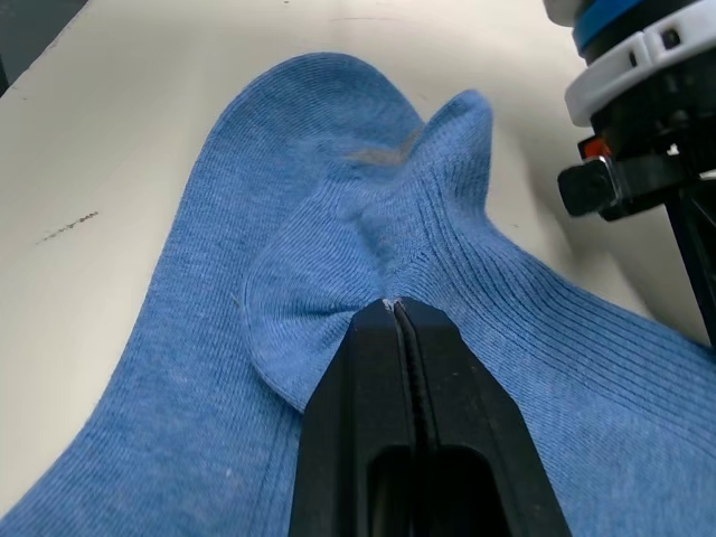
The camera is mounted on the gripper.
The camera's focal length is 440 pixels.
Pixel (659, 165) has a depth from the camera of 12.0 centimetres.
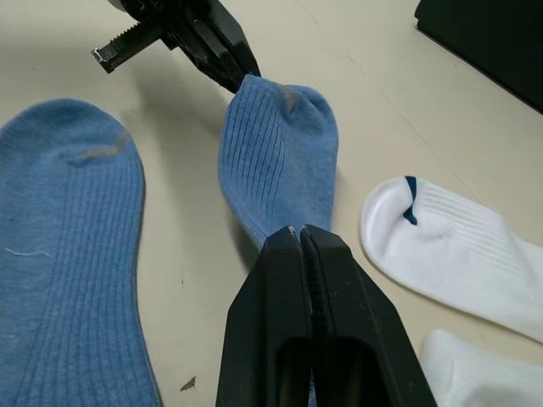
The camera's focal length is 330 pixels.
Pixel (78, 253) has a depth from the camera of 15.0 centimetres.
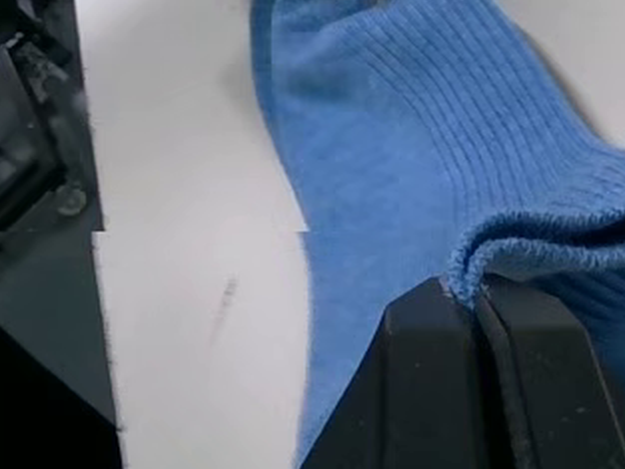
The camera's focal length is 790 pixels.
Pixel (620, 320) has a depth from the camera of 12.9 centimetres.
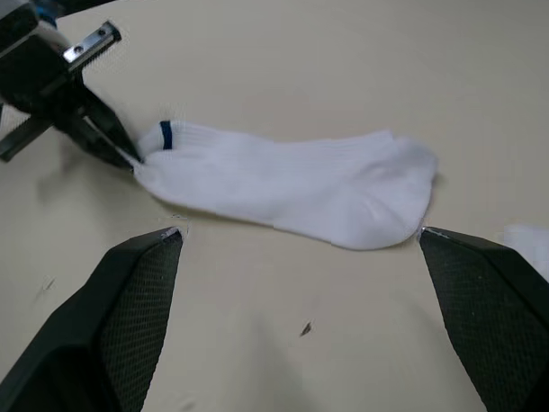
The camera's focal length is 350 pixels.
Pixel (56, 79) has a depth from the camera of 22.3 centimetres.
